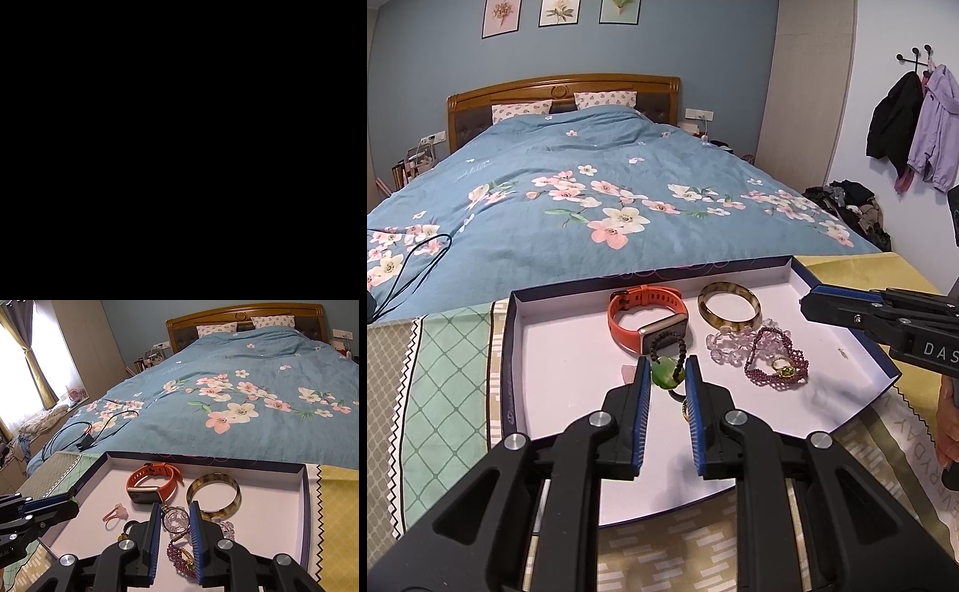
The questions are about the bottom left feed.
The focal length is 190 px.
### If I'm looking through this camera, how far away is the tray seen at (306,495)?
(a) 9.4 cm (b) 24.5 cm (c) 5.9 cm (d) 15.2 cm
(d) 15.2 cm

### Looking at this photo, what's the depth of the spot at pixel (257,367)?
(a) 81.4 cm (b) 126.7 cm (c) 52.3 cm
(a) 81.4 cm

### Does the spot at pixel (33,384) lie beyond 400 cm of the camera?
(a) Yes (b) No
(b) No

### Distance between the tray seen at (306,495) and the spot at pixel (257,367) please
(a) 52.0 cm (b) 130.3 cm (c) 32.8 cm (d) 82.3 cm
(d) 82.3 cm

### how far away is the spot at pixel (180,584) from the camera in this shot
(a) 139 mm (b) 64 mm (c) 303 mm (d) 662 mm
(a) 139 mm

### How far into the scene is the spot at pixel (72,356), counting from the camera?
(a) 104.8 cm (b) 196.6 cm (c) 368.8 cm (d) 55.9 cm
(b) 196.6 cm

